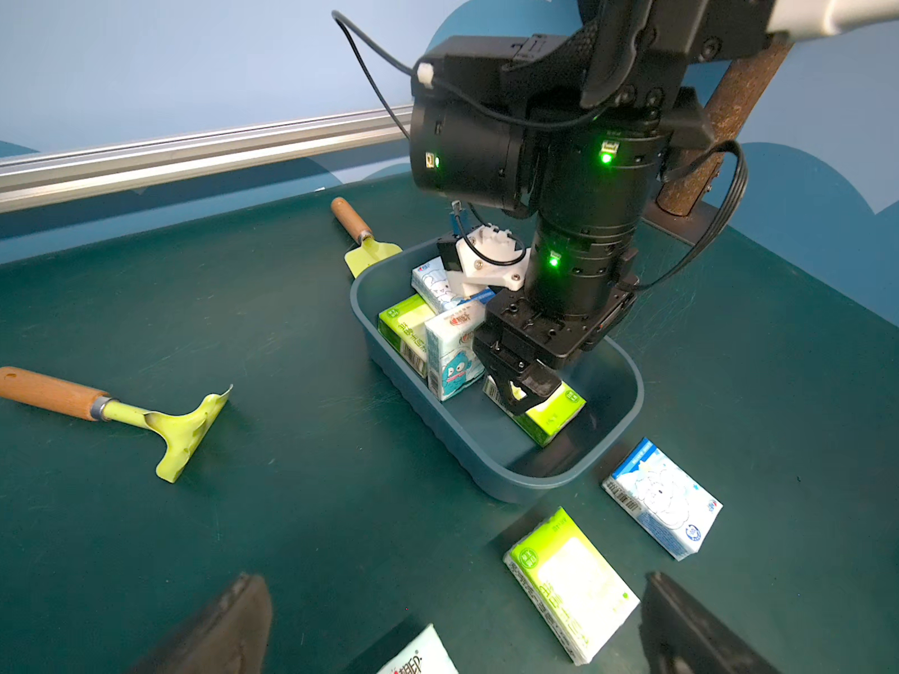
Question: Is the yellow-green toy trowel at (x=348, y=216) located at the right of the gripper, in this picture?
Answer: no

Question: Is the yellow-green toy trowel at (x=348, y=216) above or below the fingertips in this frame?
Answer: The yellow-green toy trowel at (x=348, y=216) appears above the fingertips in the frame.

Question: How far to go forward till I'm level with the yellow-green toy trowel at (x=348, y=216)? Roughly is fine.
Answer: 16 in in the pointing direction.

